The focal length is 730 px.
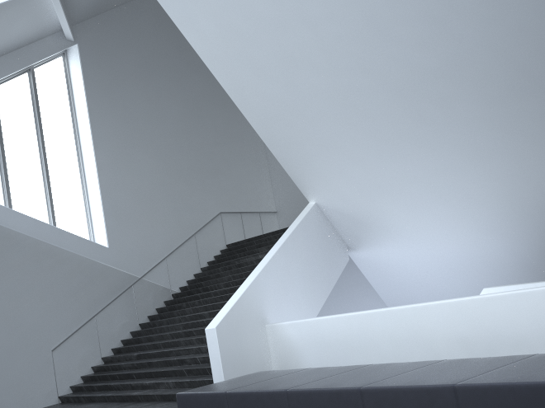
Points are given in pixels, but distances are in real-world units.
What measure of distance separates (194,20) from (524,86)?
20.3 ft

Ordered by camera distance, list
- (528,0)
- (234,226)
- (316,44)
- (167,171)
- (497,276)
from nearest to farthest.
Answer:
(528,0) < (316,44) < (497,276) < (167,171) < (234,226)

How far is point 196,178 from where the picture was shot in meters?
23.9

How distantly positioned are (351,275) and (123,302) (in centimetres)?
806

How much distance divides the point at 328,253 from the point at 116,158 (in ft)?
23.0

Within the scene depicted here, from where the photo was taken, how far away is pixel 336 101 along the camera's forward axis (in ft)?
44.9

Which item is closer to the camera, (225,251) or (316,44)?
(316,44)

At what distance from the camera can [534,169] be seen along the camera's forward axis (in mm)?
12430

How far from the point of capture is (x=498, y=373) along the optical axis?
6546 mm

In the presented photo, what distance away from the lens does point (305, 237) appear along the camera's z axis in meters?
17.0

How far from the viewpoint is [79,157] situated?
2066 centimetres

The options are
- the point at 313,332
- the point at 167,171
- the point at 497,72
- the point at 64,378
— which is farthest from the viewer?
the point at 167,171

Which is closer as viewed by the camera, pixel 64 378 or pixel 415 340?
pixel 415 340

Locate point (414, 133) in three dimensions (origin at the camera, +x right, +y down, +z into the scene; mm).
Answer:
(2595, -1293, 13289)

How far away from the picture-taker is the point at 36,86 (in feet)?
65.6

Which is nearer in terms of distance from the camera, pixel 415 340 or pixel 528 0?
pixel 528 0

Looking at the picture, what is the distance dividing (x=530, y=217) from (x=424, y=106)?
10.8ft

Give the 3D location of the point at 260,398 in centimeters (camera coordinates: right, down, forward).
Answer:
(-14, 225, 845)

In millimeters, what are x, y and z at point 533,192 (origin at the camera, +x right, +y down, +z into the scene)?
(4686, -207, 13034)

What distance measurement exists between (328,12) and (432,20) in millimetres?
1798

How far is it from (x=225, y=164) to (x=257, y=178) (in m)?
1.85

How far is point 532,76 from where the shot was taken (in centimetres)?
1052

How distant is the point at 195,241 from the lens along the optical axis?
2312 cm
